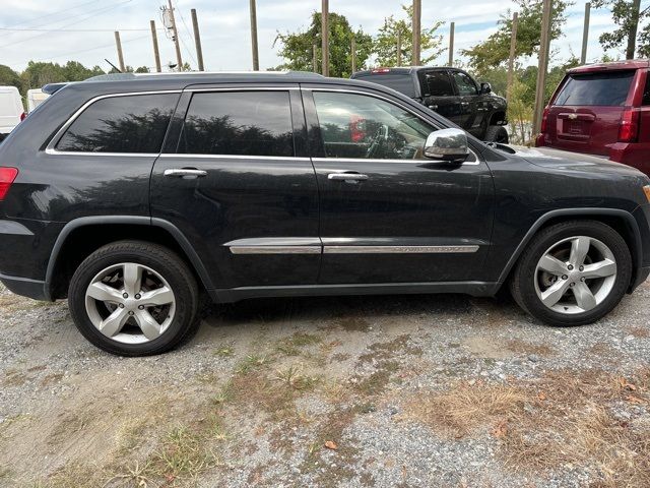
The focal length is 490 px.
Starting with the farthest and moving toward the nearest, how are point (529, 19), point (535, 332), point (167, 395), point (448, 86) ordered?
1. point (529, 19)
2. point (448, 86)
3. point (535, 332)
4. point (167, 395)

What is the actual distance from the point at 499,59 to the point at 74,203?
109 feet

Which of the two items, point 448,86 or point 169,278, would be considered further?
point 448,86

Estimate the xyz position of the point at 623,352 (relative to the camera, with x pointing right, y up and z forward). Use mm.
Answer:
(1856, -673, 3035)

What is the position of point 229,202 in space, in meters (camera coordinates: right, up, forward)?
(-0.58, 0.25, 2.94)

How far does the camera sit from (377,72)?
9.03m

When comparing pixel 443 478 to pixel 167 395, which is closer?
pixel 443 478

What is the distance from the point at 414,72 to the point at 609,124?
13.3 ft

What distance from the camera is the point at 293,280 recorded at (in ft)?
10.3

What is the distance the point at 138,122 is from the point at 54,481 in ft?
6.43

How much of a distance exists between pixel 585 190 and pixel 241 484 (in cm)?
271

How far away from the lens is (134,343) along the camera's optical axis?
3.10 metres

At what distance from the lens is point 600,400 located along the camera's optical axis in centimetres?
254

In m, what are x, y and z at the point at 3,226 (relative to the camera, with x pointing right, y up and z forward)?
(-1.91, 0.11, 2.90)

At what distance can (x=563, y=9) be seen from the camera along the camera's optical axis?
2733cm

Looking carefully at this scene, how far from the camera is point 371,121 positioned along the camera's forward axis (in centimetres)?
312

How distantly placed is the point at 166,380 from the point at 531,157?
277cm

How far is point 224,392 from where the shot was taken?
271 cm

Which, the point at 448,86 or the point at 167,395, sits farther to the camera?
the point at 448,86

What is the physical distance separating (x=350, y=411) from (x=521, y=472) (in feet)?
2.75

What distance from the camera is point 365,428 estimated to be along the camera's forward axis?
2383mm

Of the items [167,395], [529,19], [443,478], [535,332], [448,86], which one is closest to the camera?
[443,478]

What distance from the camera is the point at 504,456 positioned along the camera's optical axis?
216 centimetres
